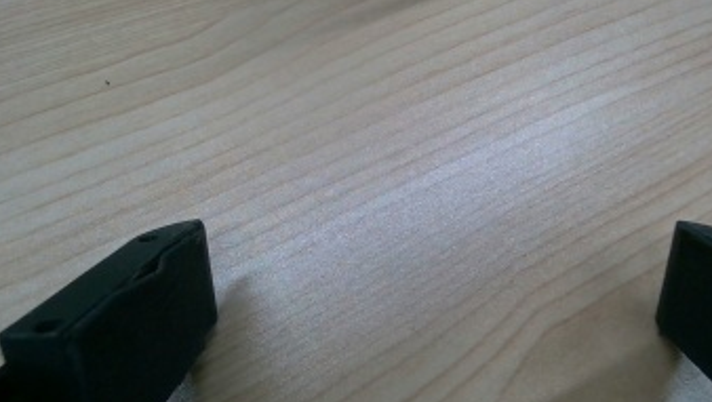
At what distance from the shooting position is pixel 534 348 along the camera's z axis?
0.296ft

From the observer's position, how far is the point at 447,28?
13.3 cm

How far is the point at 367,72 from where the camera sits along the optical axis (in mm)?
127

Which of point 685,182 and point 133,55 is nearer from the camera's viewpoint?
point 685,182

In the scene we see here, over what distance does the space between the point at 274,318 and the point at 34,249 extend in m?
0.06

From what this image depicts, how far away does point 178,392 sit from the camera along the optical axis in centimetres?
9.1

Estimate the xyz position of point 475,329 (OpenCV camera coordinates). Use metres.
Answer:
(0.025, 0.027, 0.093)

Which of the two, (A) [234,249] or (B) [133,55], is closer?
(A) [234,249]

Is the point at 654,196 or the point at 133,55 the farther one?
the point at 133,55

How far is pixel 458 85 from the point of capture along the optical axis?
12.3cm

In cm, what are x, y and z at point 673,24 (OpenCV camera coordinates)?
(9.4, -5.3, 12.9)

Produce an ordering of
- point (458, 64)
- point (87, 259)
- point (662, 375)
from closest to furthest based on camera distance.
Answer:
point (662, 375) → point (87, 259) → point (458, 64)

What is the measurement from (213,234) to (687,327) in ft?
0.32

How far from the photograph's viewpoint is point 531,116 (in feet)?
0.38

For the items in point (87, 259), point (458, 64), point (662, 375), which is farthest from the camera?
point (458, 64)

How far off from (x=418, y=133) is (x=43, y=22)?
0.385ft

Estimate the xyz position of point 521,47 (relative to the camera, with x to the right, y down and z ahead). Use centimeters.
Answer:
(4.7, -4.4, 12.8)

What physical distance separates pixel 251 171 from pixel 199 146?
0.02 metres

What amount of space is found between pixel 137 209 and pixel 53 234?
0.75 inches

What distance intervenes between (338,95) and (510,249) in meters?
0.06

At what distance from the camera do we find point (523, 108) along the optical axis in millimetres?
119

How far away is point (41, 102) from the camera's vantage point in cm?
12.9

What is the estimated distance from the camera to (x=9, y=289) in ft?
0.34
